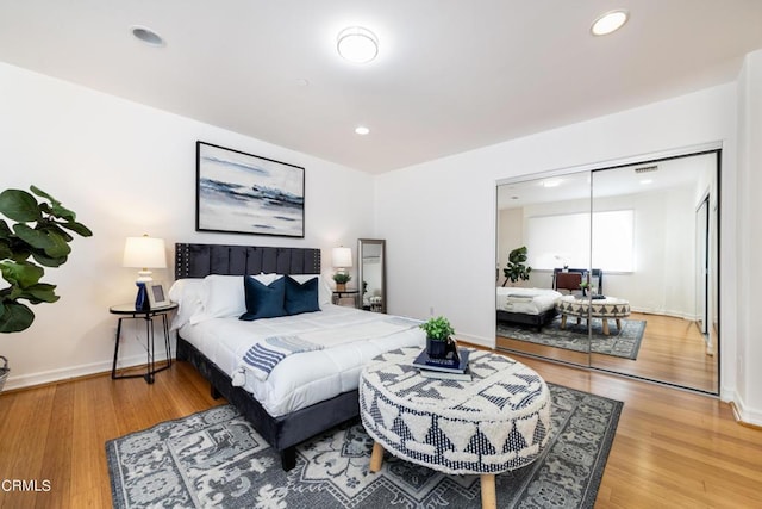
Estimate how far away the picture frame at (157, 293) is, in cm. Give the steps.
Edges: (152, 281), (158, 308)
Actual size ≈ 27.1 cm
Size in the image = √((158 − 152)² + (308 − 281)²) = 28 px
Focal length ≈ 300 px
Depth = focal length × actual size / size in the image = 300 × 27.1 / 28 = 290.4 cm
